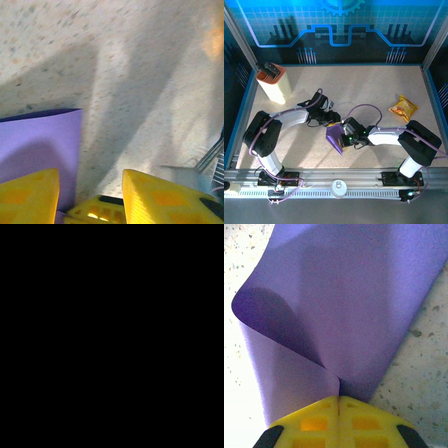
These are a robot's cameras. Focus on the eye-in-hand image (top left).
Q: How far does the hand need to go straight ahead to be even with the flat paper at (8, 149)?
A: 25 mm
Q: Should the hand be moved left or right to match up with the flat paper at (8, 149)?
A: left
